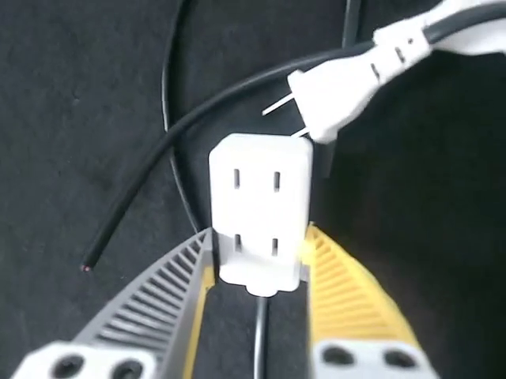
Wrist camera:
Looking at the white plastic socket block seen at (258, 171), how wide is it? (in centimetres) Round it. Roughly 3 centimetres.
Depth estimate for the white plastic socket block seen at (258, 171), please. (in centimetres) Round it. Close to 10 centimetres.
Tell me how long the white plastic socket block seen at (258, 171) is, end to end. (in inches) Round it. That's around 2 inches.
